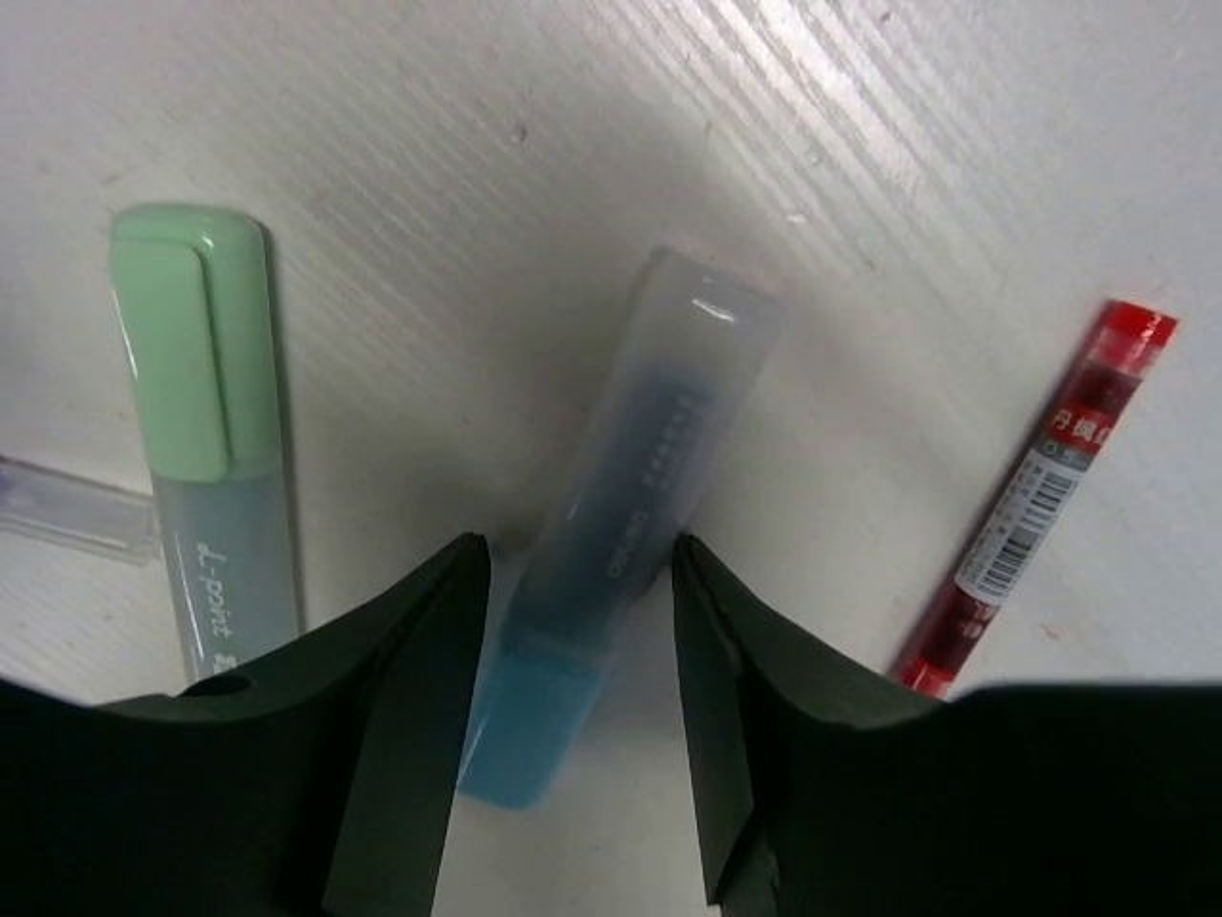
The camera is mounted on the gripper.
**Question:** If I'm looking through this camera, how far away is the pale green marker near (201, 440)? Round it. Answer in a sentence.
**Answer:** I'd estimate 13 cm.

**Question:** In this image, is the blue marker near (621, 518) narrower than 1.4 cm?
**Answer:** No.

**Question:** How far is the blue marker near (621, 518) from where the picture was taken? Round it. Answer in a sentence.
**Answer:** I'd estimate 14 cm.

